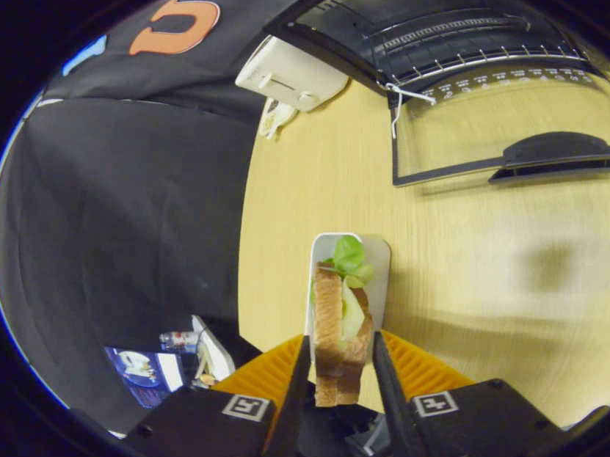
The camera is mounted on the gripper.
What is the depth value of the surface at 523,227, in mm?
130 millimeters
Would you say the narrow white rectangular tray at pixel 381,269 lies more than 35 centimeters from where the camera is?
No
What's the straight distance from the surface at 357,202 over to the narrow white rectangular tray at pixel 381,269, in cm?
10.6 centimeters
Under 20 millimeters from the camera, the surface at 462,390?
No
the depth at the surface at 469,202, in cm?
17.5 centimeters
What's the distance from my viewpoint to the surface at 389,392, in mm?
68 millimeters
